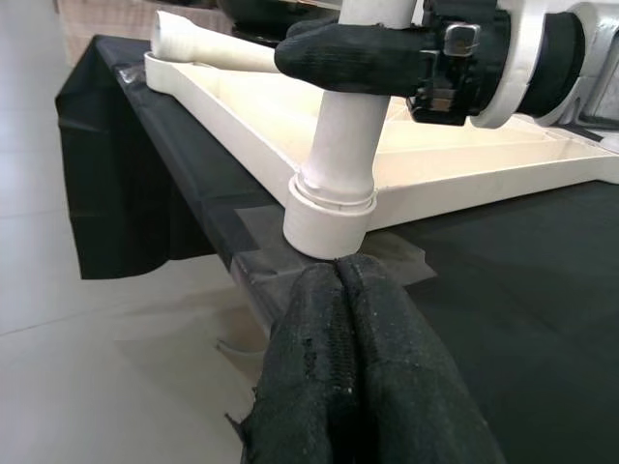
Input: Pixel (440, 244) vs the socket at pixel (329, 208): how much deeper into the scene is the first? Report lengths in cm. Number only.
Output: 5.7
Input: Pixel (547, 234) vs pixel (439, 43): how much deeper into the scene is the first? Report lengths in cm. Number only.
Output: 16.0
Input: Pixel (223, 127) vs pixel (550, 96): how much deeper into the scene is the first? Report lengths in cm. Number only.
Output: 17.4
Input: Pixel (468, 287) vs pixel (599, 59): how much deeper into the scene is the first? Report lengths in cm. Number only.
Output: 8.7
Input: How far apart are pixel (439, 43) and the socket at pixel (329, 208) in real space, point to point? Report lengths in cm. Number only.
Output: 9.5
